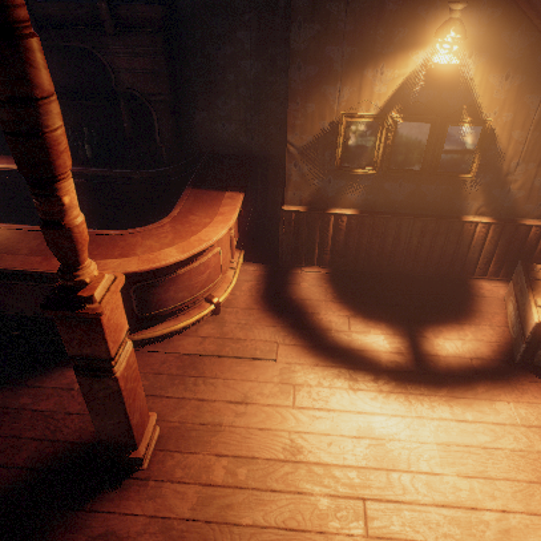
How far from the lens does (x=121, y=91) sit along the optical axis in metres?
5.28

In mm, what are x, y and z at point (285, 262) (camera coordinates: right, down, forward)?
(198, -121, 5518)

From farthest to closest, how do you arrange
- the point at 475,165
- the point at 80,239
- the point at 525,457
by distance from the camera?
the point at 475,165
the point at 525,457
the point at 80,239

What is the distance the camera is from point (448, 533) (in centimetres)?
307

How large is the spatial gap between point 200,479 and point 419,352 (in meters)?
2.43

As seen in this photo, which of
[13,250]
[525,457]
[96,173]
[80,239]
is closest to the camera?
[80,239]

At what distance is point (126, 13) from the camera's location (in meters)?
4.68

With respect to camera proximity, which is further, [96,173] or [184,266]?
[96,173]

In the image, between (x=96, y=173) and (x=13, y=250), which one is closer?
(x=13, y=250)

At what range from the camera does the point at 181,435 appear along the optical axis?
366 cm

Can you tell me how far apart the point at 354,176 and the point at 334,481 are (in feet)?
10.1

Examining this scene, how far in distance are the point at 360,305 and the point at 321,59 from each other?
2.70 meters

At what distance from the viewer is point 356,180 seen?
4781mm

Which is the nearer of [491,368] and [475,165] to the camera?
[491,368]

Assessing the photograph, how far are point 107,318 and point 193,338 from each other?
1974mm

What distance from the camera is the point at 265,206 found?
21.4ft

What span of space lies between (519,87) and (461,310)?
8.01 ft

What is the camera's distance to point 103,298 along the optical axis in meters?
2.52

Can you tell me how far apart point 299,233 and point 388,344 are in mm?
1697

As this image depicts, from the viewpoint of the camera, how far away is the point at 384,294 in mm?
5132

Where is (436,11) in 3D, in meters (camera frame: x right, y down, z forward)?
(1.52, -2.37, 3.71)

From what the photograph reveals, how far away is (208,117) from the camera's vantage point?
5800 millimetres

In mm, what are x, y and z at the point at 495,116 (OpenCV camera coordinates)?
(2305, -1588, 4208)
